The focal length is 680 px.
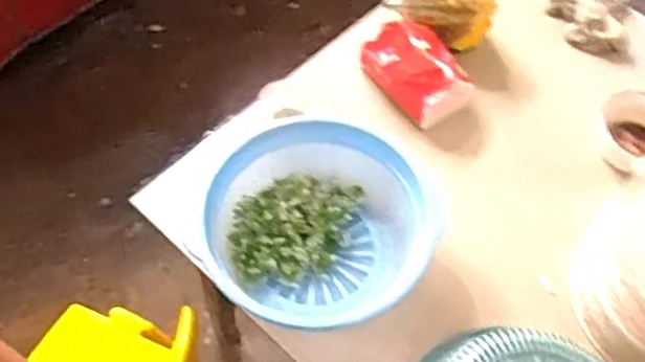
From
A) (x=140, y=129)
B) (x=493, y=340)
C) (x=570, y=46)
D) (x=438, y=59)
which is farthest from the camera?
(x=140, y=129)

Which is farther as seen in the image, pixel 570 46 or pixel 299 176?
pixel 570 46

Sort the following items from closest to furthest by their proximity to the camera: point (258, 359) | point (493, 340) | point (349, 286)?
1. point (493, 340)
2. point (349, 286)
3. point (258, 359)

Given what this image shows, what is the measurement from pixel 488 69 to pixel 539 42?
0.341 feet

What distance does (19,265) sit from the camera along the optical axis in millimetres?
1396

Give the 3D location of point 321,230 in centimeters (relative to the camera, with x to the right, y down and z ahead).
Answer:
(-0.1, 6.1, 83.6)

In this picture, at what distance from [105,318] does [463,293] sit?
1.960ft

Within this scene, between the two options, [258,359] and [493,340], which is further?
[258,359]

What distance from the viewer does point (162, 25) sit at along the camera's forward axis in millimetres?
1801

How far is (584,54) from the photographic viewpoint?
1.011 meters

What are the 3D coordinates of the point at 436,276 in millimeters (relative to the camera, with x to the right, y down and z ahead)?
(139, 117, 829)

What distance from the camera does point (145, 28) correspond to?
5.907 ft

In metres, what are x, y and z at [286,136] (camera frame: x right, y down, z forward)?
(-0.045, -0.055, 0.839)

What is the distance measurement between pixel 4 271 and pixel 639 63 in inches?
48.79

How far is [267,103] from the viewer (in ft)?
3.094

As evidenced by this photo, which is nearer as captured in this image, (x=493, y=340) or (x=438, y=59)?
(x=493, y=340)

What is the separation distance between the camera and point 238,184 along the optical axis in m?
0.842

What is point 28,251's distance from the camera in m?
1.411

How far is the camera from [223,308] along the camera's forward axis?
1.366m

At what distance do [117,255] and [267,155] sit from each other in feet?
2.321

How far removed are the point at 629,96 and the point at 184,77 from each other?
118.6cm

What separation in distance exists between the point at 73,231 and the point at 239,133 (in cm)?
66.4

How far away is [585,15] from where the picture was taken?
40.07 inches
